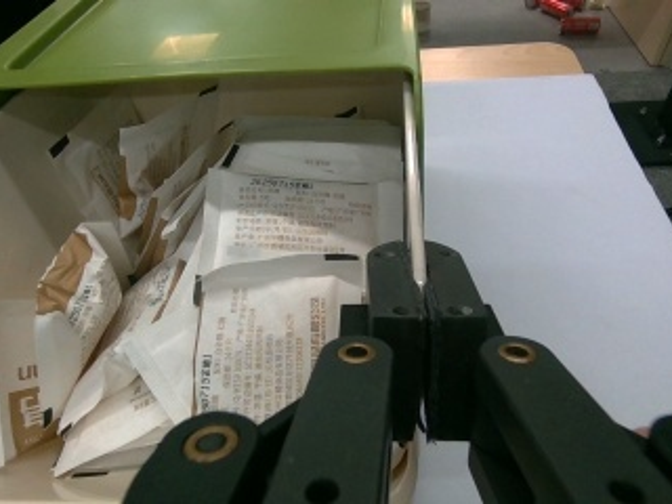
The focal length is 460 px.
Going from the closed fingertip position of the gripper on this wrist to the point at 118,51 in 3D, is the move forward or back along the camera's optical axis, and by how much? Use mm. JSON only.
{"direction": "forward", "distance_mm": 41}

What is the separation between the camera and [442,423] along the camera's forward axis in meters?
0.08

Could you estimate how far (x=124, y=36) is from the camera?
6.29 inches

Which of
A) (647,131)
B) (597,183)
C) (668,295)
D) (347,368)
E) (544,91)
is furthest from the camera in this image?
(647,131)

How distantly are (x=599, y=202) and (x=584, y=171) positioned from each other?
0.091 feet

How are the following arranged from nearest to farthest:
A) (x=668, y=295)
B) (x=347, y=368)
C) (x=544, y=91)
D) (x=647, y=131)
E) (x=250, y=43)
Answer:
(x=347, y=368) → (x=250, y=43) → (x=668, y=295) → (x=544, y=91) → (x=647, y=131)

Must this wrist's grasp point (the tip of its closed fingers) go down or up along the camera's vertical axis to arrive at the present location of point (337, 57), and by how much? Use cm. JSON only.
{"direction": "up", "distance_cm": 5.8}

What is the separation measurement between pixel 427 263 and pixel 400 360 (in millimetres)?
25

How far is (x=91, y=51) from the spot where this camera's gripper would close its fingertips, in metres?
0.13

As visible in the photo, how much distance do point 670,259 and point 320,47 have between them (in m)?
0.21

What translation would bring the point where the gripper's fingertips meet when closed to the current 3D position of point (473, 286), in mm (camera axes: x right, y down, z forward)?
(8, -2, -26)

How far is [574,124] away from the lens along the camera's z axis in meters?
0.30

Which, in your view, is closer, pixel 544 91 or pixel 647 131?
pixel 544 91

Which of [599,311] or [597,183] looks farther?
[597,183]

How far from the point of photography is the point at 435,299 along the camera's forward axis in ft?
0.27

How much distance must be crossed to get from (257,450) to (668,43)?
1898mm

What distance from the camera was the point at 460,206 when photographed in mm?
265

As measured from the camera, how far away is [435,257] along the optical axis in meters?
0.10

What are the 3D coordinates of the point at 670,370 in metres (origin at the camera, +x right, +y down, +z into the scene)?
(0.146, 0.052, 0.186)

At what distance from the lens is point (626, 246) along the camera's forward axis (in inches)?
9.03

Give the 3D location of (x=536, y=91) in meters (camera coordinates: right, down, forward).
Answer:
(0.150, -0.120, 0.328)

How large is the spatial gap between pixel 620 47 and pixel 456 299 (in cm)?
193.8

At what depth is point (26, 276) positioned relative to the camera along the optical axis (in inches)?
6.20

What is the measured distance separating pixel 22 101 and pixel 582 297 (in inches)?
9.43

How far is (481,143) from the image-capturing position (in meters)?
0.30

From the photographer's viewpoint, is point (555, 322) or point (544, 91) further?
point (544, 91)

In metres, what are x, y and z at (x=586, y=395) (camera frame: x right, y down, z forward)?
(0.034, 0.019, 0.058)
